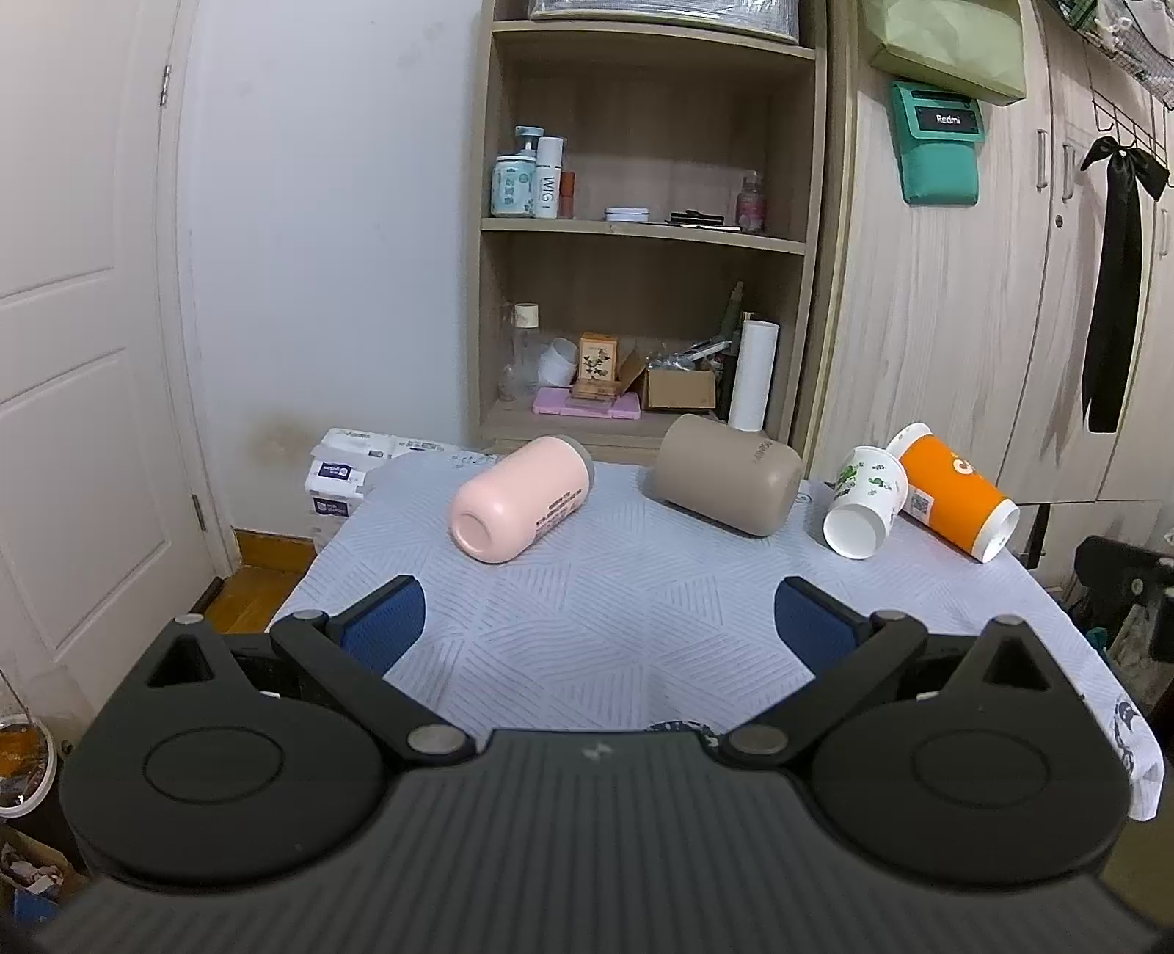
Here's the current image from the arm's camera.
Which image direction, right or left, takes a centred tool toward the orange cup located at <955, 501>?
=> Right.
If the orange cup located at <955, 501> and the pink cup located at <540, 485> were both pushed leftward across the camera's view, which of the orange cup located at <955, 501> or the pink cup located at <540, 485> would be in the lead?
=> The pink cup.
